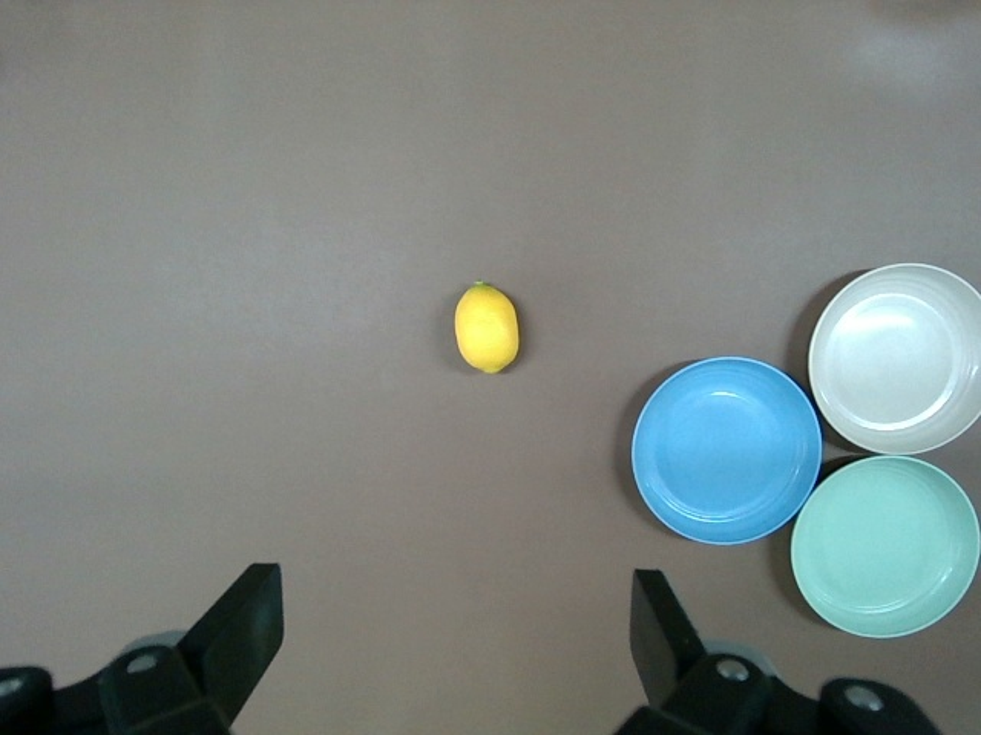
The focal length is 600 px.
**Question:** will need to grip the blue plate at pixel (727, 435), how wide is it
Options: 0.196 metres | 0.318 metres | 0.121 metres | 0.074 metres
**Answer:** 0.196 metres

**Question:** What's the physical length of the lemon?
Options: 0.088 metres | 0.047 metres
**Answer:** 0.088 metres

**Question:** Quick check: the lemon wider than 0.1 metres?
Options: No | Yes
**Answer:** No

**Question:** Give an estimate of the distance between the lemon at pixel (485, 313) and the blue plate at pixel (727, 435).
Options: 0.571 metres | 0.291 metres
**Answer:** 0.291 metres

